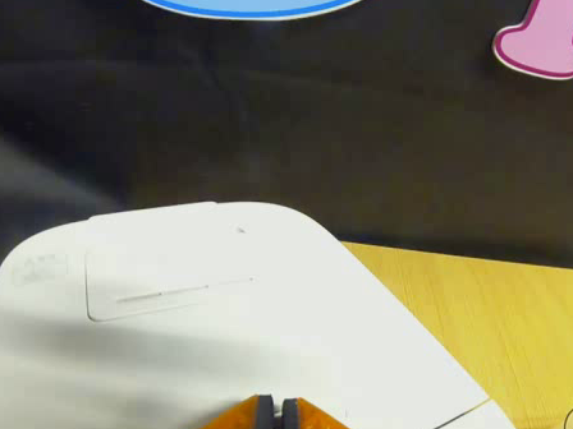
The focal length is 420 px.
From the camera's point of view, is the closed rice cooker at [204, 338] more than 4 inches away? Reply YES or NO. YES
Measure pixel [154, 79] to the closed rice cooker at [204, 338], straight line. 13.4 inches
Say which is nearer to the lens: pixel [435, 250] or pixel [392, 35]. pixel [392, 35]
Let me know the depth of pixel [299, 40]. 14.4 inches
